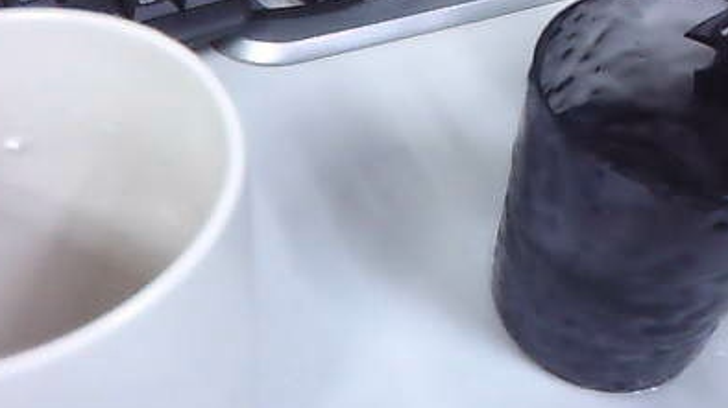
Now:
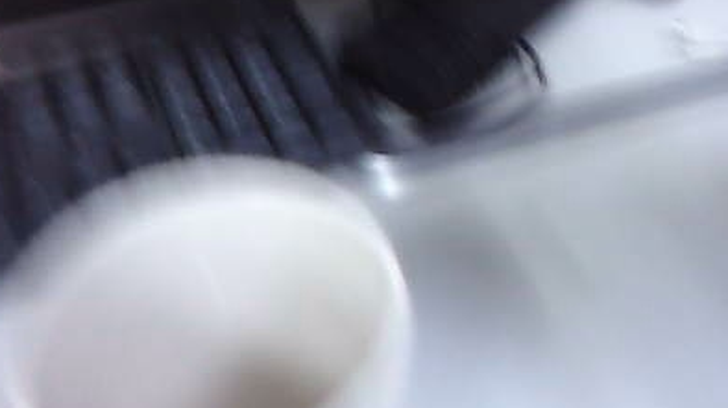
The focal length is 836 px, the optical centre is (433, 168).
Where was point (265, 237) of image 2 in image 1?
[75, 96]
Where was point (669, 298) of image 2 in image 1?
hidden
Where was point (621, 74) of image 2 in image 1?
out of view
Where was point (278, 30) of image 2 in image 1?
out of view
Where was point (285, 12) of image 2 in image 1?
out of view
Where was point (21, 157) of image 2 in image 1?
out of view
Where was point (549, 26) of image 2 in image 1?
out of view
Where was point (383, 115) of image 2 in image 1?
out of view
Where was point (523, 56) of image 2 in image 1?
out of view
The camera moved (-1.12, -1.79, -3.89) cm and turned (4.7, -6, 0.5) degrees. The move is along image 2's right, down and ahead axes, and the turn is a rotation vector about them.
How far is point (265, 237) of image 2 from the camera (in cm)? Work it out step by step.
In image 1: (75, 96)
Lens distortion: small
With the camera's turn undone = (75, 96) rotated by (-4.7, 6, -0.5) degrees = (175, 169)
Shift in x = 175 − 265 = -90 px
Pixels from centre = 175 − 433 = -258 px
Depth = (focal length × move right − pixels from centre × move ahead) ÷ shift = (836 × (-1.12) − (-258) × (-3.89)) ÷ (-90) = (-936.32 − 1003.62) ÷ (-90) = -1939.94 ÷ (-90) = 21.6 cm
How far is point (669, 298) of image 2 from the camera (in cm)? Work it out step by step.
In image 1: hidden, so can't triangulate
Estimated depth ≈ 34.0 cm
